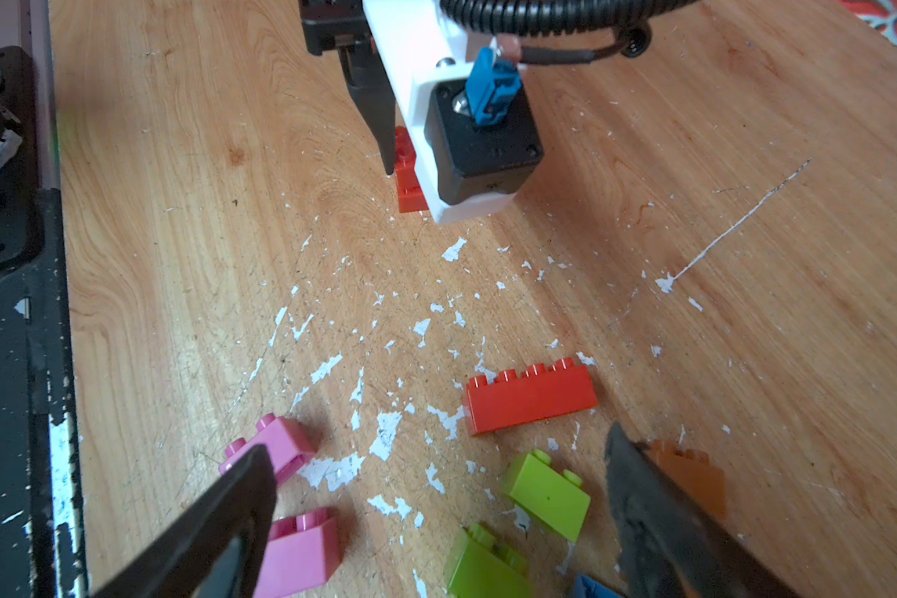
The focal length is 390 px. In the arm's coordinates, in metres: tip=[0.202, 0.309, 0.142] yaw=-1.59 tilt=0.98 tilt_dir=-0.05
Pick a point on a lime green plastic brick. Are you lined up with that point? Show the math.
Lime green plastic brick: pixel (549, 489)
Where the gripper would land if lowered vertically: (432, 471)
Offset right in the image ≈ 0.053 m
Offset up in the image ≈ -0.006 m
Image right, in the arm's axes = (cos(yaw), sin(yaw)) = (cos(-1.59), sin(-1.59)) = (-0.019, -1.000)
Image up, in the arm's axes = (-sin(yaw), cos(yaw)) = (1.000, -0.019)
Move = offset right × image right + offset up × image up = 0.053 × (-0.019, -1.000) + (-0.006) × (1.000, -0.019) = (-0.007, -0.053) m
Goal = tip + move = (0.202, 0.309) + (-0.007, -0.053) = (0.195, 0.256) m
Distance to move = √((-0.007)² + (-0.053)²) = 0.053 m
Lined up (within 0.02 m)? 0.053 ≥ 0.02, so no
